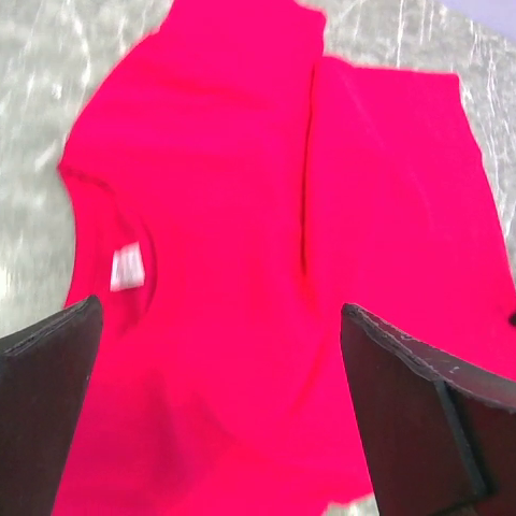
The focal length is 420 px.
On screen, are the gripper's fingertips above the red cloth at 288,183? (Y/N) N
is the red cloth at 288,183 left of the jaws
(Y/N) N
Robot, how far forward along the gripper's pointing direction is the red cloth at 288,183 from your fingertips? 24.7 cm
